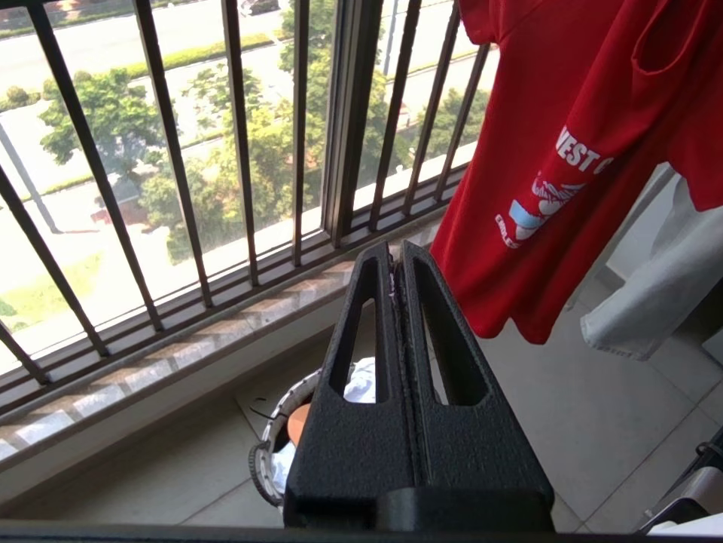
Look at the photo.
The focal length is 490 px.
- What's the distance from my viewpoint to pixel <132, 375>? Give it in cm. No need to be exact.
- 114 cm.
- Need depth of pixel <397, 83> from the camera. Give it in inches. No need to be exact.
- 43 in.
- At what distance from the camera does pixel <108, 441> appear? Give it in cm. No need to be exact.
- 116 cm.
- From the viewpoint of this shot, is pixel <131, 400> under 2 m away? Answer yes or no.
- Yes.
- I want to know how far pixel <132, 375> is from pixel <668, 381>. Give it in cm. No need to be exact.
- 158 cm.
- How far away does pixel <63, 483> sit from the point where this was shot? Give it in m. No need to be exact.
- 1.20 m.
